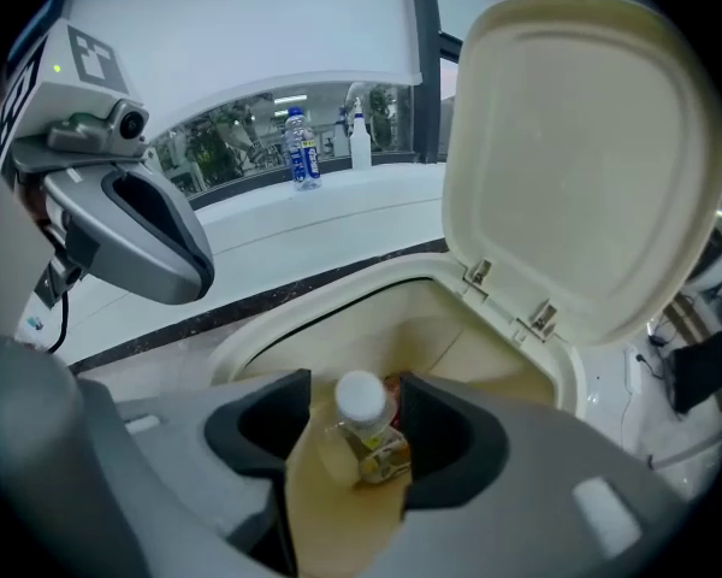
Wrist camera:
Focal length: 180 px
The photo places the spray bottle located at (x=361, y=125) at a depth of 57.0 cm.
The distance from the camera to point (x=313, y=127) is 63.9 cm.
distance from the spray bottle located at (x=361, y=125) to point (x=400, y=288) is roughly 75.2 cm
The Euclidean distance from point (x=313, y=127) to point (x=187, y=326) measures 101.8 cm.
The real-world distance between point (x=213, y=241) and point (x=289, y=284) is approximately 29.6 cm.
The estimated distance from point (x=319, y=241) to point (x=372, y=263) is 24.2 cm.
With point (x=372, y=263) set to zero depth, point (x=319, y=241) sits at -14.8 cm.
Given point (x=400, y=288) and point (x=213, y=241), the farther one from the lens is point (x=213, y=241).
